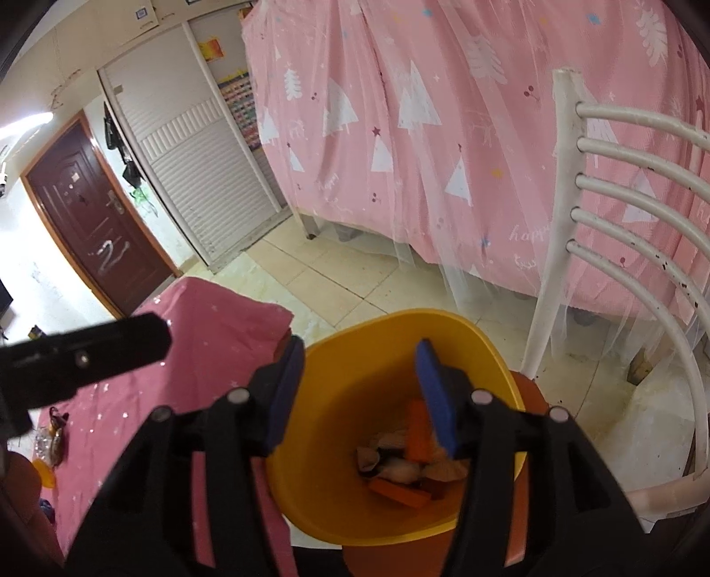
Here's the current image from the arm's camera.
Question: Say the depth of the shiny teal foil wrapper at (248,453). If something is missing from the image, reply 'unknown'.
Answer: unknown

Question: Where in the image do you see the white chair, and how far from the camera (in inches)? If something is missing from the image, reply 'unknown'.
Answer: (566,170), 7.3 in

